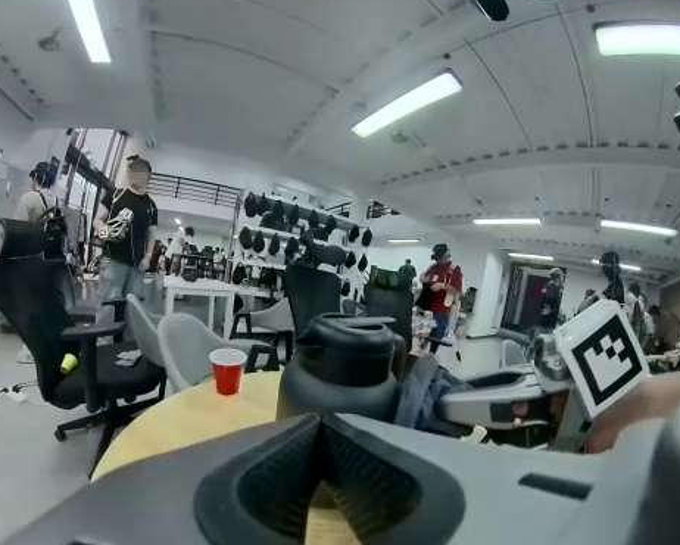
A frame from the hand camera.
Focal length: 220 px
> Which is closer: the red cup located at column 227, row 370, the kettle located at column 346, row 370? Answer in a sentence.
The kettle is nearer the lens.
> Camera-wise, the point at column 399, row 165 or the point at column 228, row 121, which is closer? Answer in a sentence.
The point at column 228, row 121 sits closer.
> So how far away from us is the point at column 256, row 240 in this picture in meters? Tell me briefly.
Approximately 2.57 meters.
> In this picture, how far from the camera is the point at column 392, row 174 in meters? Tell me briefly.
3.85 meters or so.
